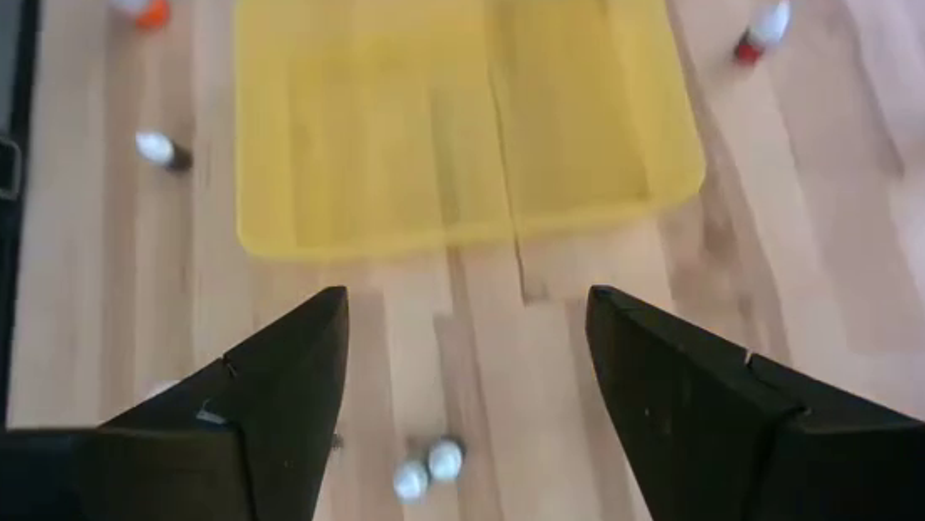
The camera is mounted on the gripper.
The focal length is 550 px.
### Identify whether the small bottle at x=763, y=34 is left or right of the gripper in the image.
[a] right [b] left
a

### Up-down offset from the TCP line to the small bottle at x=763, y=34, per the wrist camera?
[a] down 0.049 metres [b] up 0.049 metres
b

### What's the depth to the small bottle at x=763, y=34?
[a] 0.156 metres [b] 0.320 metres
b

